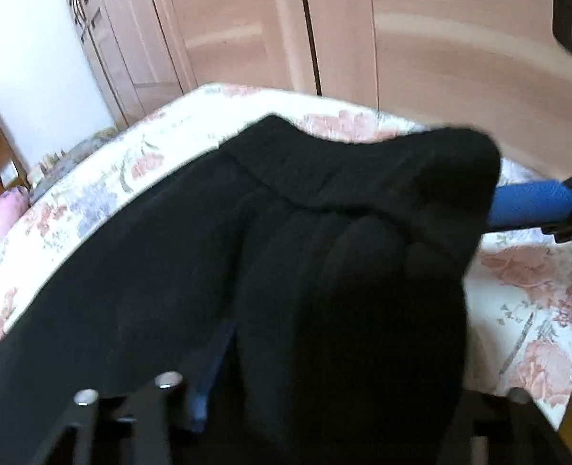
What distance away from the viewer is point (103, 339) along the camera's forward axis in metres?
0.130

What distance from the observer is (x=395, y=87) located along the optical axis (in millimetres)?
260

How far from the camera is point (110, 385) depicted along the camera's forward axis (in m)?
0.113

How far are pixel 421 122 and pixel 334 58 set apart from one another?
0.395ft

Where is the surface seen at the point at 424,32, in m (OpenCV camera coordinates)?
(0.119, -0.182, 0.197)

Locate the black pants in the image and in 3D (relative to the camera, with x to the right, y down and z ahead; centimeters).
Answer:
(172, 270), at (-5.8, 1.9, 14.0)

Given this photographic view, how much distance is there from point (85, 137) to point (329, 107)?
1.688m

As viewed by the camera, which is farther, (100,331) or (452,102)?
(452,102)

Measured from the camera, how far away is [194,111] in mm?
380

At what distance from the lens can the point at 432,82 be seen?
225 mm

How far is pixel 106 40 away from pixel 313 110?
1004mm

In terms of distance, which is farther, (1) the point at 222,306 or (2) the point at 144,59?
(2) the point at 144,59

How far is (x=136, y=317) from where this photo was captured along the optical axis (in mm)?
131

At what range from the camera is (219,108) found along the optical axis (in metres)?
0.363

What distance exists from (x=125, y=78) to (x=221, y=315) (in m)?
1.074

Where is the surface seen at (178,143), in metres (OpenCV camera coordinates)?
(-0.124, -0.102, 0.312)

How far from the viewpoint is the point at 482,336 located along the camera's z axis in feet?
0.371

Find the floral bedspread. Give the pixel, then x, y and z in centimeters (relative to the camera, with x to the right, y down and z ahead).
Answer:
(539, 280), at (14.7, 2.5, 12.2)

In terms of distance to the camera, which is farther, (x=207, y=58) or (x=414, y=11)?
(x=207, y=58)
